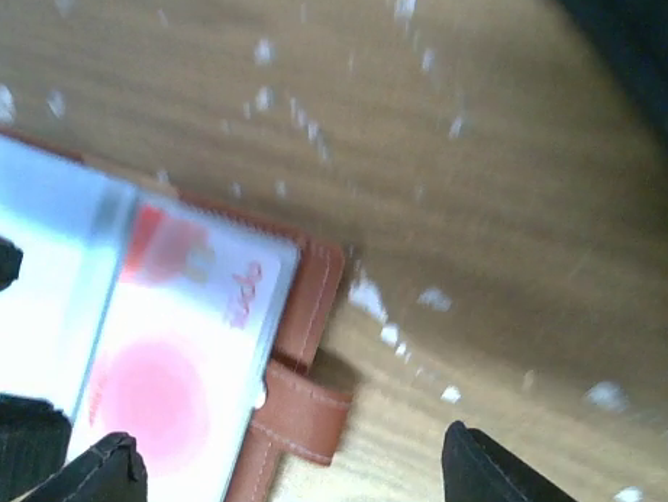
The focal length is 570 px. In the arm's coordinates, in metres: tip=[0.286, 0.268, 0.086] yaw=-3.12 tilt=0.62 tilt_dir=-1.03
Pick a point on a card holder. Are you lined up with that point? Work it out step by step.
Card holder: at (300, 418)
Going straight down, the gripper lands at: (378, 397)
Offset right in the picture ≈ -0.019 m
Offset up in the picture ≈ -0.005 m
Picture right, in the arm's axes = (cos(yaw), sin(yaw)) = (cos(-3.12), sin(-3.12)) = (-1.000, -0.022)
Picture up, in the arm's axes = (-sin(yaw), cos(yaw)) = (0.022, -1.000)
Move = offset right · picture right + offset up · picture up = -0.019 · (-1.000, -0.022) + (-0.005) · (0.022, -1.000) = (0.019, 0.005) m
Target = tip + move = (0.286, 0.268) + (0.019, 0.005) = (0.305, 0.273) m
Length of the move = √(0.019² + 0.005²) = 0.01965 m
Lined up (within 0.02 m)? 0.01965 < 0.02, so yes
